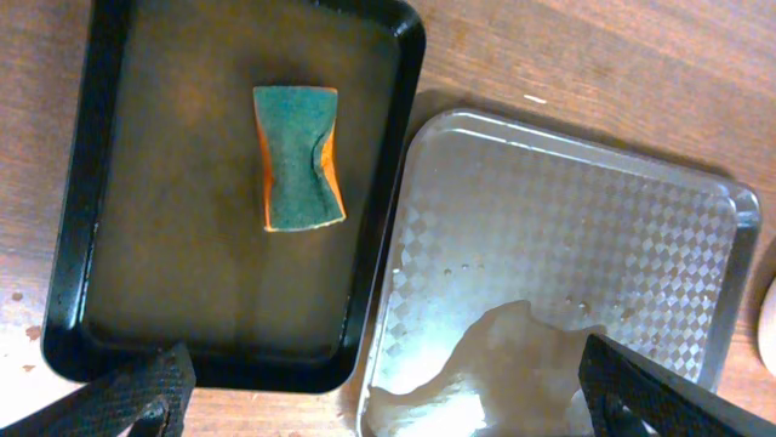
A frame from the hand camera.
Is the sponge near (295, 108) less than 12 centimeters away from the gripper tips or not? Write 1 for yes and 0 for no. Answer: 0
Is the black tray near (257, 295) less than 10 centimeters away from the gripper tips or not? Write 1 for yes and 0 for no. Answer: 0
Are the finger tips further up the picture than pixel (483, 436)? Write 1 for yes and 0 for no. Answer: 1
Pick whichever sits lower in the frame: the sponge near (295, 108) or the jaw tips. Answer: the jaw tips
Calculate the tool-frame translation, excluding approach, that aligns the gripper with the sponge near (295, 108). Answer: left by 6.0 centimeters and up by 2.5 centimeters
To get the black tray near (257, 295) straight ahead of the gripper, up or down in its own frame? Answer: down
